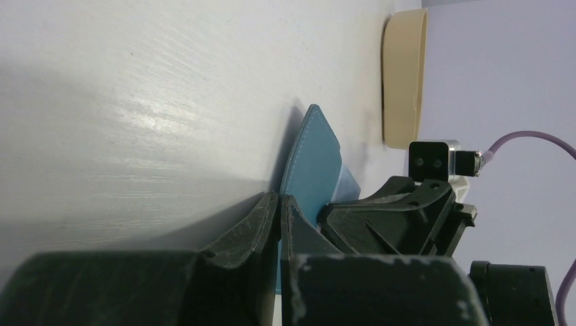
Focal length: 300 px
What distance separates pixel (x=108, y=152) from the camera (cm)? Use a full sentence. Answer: Pixel (x=108, y=152) lies at roughly 7.5 cm from the camera.
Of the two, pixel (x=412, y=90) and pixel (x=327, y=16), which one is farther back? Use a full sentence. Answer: Of pixel (x=412, y=90) and pixel (x=327, y=16), the one farther from the camera is pixel (x=412, y=90).
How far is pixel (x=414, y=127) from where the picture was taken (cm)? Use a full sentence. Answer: The scene depth at pixel (x=414, y=127) is 39.9 cm.
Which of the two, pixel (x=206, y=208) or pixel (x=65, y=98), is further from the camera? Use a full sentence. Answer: Of pixel (x=206, y=208) and pixel (x=65, y=98), the one farther from the camera is pixel (x=206, y=208).
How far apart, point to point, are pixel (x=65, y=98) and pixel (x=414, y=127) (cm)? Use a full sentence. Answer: The distance from pixel (x=65, y=98) to pixel (x=414, y=127) is 40.0 cm.
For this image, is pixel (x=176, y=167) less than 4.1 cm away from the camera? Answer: No.
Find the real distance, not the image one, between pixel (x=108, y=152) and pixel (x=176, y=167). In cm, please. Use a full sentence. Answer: Pixel (x=108, y=152) and pixel (x=176, y=167) sit about 2.3 cm from each other.
